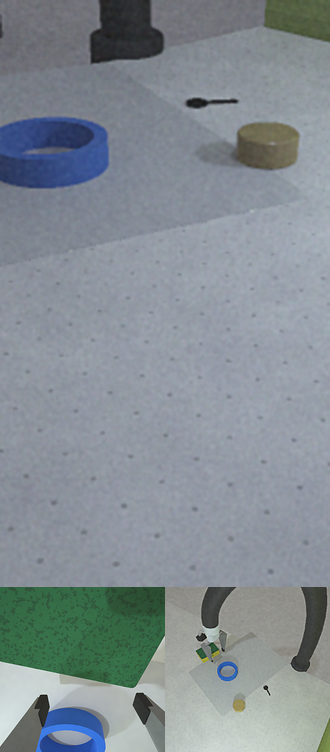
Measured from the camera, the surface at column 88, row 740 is 0.180 meters away.
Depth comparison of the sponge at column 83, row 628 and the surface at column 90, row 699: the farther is the surface at column 90, row 699.
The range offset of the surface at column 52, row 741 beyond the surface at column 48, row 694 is 0.043 meters.
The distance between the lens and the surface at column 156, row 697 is 0.138 meters.
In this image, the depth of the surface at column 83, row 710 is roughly 0.147 meters.
